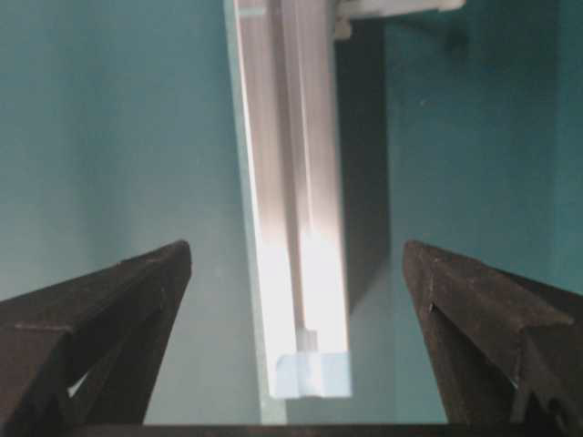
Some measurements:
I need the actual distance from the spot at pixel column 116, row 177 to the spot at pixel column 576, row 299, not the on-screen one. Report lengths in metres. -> It comes to 0.198 metres.
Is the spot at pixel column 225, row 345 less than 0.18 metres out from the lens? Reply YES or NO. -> NO
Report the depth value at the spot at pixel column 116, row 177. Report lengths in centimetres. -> Its depth is about 25.3 centimetres.
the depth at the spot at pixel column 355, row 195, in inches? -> It's about 9.9 inches away.
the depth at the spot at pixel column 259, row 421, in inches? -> I'd say 11.3 inches.
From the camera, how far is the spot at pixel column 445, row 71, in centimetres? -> Approximately 23.5 centimetres.
